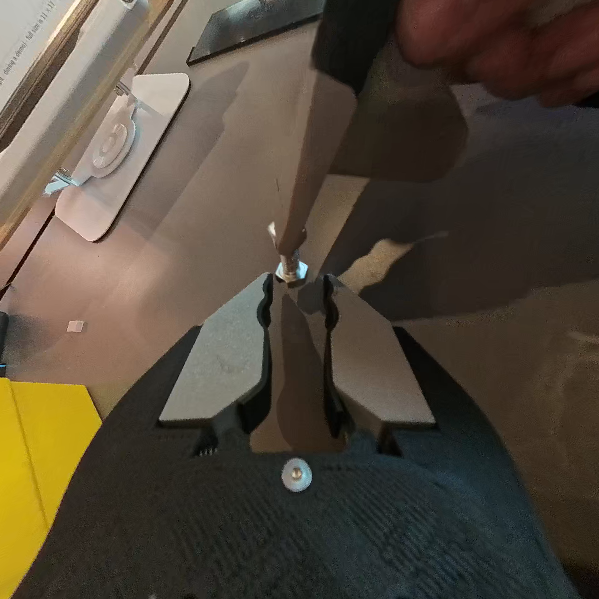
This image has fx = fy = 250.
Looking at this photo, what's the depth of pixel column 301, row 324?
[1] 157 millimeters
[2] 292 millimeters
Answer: 1
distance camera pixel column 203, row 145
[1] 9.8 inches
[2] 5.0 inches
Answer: 1
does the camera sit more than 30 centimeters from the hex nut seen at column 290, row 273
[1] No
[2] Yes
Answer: 1
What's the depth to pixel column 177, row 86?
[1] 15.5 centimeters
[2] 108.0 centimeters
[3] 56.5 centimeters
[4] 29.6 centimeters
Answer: 4
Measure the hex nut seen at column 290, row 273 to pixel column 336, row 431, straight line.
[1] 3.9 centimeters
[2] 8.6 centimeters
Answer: 2
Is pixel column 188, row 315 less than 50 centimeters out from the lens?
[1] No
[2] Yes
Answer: 2
